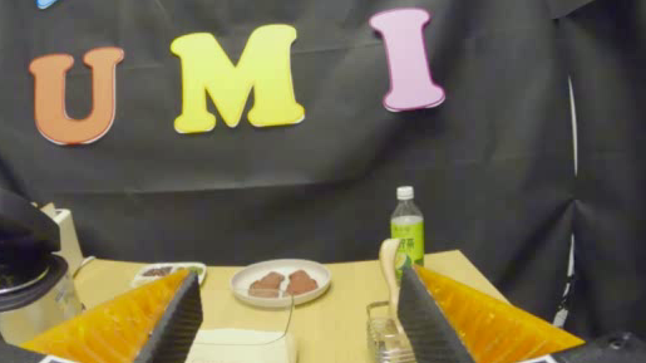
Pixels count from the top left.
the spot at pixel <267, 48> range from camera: 1014 mm
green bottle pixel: <409, 229>
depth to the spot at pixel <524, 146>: 999 mm
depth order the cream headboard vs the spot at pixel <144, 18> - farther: Not found
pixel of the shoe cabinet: No shoe cabinet in view
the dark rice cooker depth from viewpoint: 381 mm
